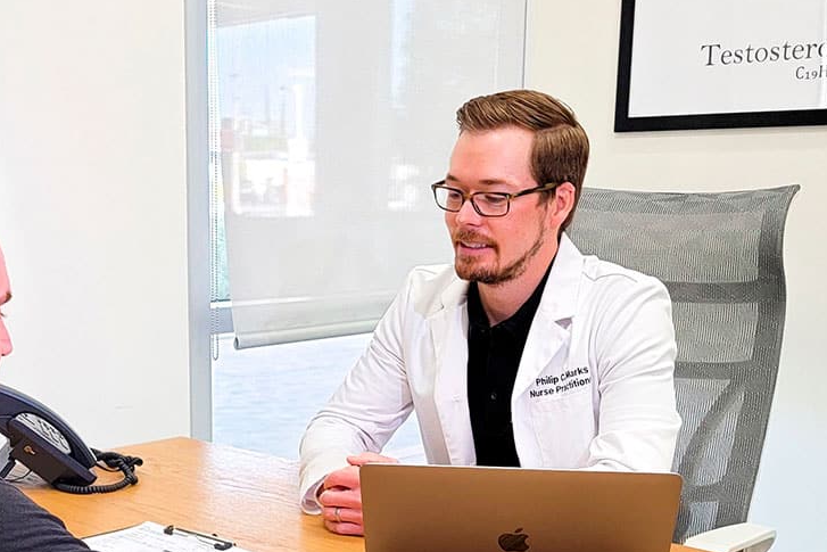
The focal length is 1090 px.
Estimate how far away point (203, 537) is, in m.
1.470
